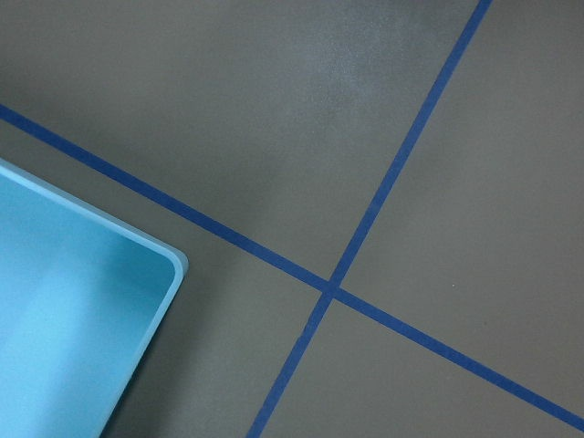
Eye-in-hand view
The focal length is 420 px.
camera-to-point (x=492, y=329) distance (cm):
36.4
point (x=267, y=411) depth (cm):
34.5
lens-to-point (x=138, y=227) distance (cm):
33.9
